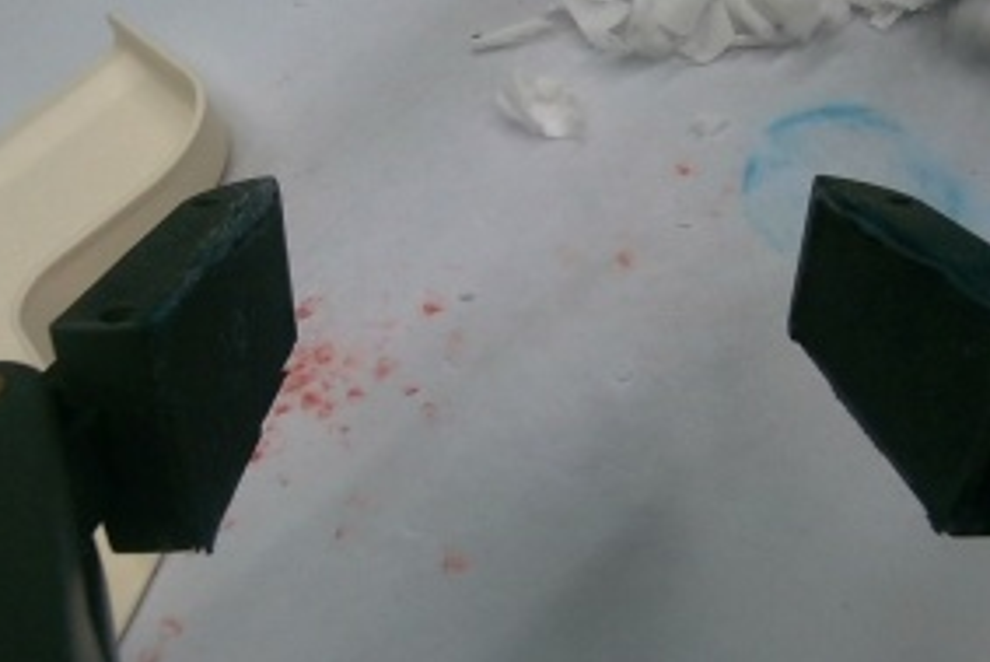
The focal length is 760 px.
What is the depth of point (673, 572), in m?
0.133
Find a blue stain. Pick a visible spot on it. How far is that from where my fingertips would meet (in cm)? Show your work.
Where the fingertips would meet: at (537, 244), depth ≈ 10.8 cm
Blue stain: at (844, 141), depth ≈ 17.7 cm
Forward = object depth - fingertip depth = 17.7 - 10.8 = 6.9 cm
Right of the fingertips ≈ 7.5 cm
Down from the fingertips ≈ -2.7 cm
Straight-line distance = √(forward² + right² + down²) = √(6.9² + 7.5² + (-2.7)²) = 10.5 cm
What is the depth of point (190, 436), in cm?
7.9
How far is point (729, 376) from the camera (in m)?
0.151
